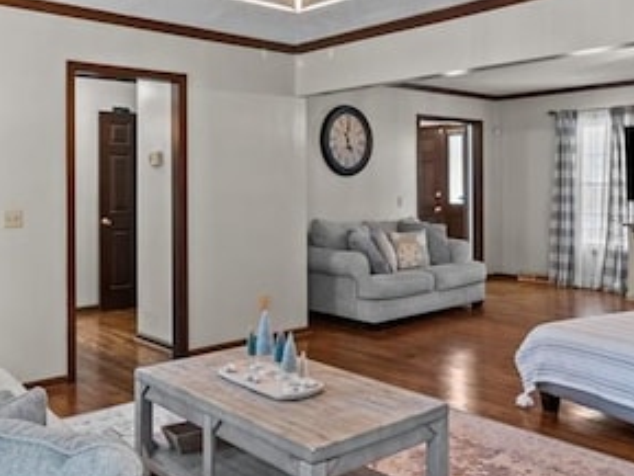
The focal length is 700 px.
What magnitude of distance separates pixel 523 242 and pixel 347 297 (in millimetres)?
3893

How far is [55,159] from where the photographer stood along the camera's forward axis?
14.8 ft

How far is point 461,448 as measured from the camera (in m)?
3.49

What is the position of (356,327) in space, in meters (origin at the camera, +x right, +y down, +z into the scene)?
(0.35, 0.83, 6.43)

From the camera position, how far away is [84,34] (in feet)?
15.1

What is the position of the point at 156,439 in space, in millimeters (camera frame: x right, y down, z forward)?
(-761, 954, 3271)

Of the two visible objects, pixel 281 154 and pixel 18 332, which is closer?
pixel 18 332

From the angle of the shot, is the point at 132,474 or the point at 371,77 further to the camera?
the point at 371,77

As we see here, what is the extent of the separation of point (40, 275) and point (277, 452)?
9.00 feet

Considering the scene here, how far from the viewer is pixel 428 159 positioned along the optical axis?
9.75 metres

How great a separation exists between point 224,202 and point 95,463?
4.55 metres

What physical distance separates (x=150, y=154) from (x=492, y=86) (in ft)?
14.3

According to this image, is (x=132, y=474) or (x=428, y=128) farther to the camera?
(x=428, y=128)

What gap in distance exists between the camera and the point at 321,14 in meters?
5.00

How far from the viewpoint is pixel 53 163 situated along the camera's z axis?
4.51 metres

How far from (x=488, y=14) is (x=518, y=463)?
2752 millimetres

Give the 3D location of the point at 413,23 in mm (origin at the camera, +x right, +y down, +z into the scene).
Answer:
(665, -1500, 4906)

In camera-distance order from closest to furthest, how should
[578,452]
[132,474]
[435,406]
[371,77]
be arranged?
[132,474], [435,406], [578,452], [371,77]

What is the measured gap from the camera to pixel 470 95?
9.04 m

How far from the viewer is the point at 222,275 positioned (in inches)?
218

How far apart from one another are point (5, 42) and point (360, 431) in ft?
11.1

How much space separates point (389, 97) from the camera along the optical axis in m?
7.97

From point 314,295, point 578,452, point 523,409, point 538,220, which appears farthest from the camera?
point 538,220
